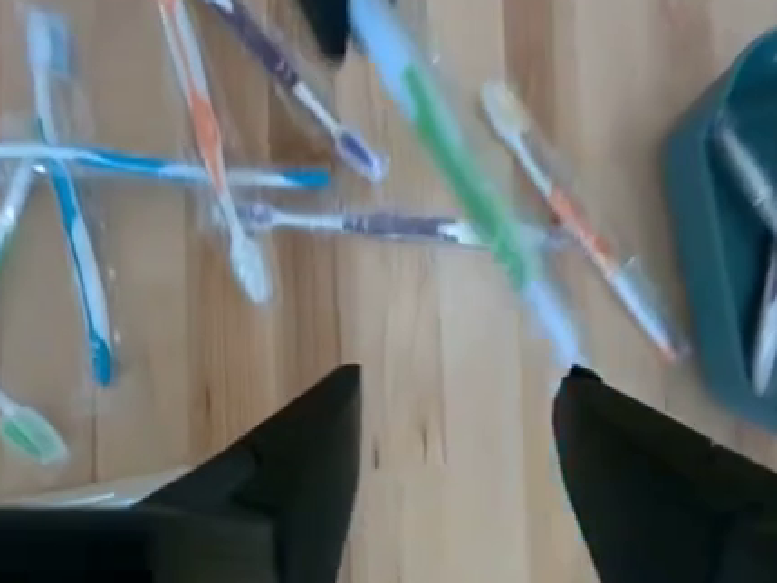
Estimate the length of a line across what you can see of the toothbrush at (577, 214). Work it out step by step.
Real size ≈ 18.8 cm
Edges: (486, 86), (678, 358)
Size in pixels = √((678 - 486)² + (358 - 86)²) = 333 px
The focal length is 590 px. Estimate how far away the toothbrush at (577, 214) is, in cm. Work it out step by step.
Depth = focal length · real size / size in pixels = 590 · 18.8 / 333 = 33.3 cm
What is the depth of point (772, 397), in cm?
32.4
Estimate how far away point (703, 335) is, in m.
0.320
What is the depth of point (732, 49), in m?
0.353
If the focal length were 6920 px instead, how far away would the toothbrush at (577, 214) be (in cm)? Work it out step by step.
Depth = focal length · real size / size in pixels = 6920 · 18.8 / 333 = 390.7 cm
